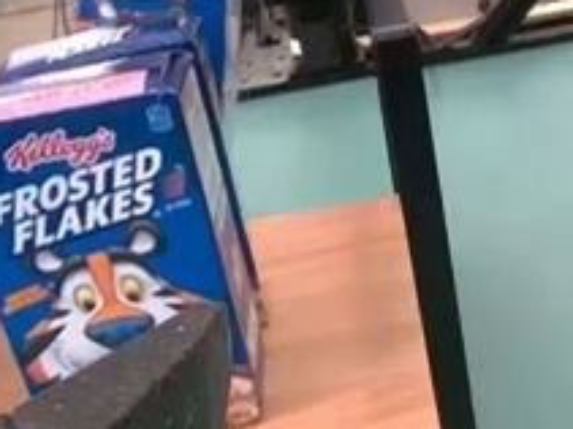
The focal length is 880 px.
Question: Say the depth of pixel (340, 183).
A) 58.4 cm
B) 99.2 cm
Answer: A

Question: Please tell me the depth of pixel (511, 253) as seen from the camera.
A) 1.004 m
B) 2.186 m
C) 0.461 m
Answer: C

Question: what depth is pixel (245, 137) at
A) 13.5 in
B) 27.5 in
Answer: B

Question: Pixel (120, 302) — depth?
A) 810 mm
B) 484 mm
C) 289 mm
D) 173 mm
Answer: C

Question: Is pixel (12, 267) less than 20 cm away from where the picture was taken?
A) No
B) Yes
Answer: A

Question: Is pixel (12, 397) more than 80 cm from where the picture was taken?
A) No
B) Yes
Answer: A

